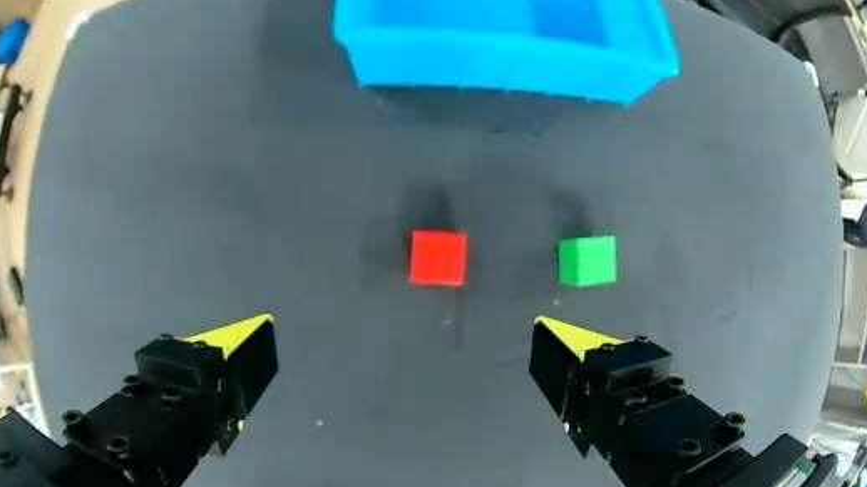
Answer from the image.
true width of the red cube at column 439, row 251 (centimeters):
3.2
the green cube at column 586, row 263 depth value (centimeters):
19.7
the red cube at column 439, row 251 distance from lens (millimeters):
199
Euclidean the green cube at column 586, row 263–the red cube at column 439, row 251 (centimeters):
9.5
